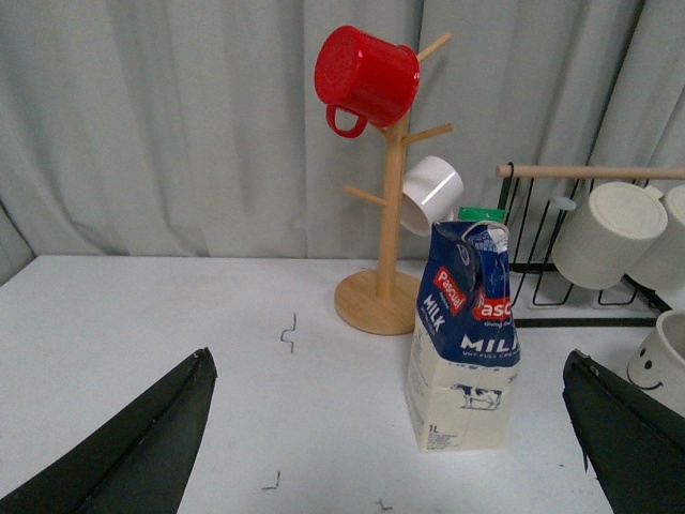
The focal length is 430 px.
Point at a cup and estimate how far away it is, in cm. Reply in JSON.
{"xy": [365, 74], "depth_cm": 34.0}
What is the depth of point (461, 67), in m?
0.457
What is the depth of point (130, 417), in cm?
7.5
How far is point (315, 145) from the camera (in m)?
0.507
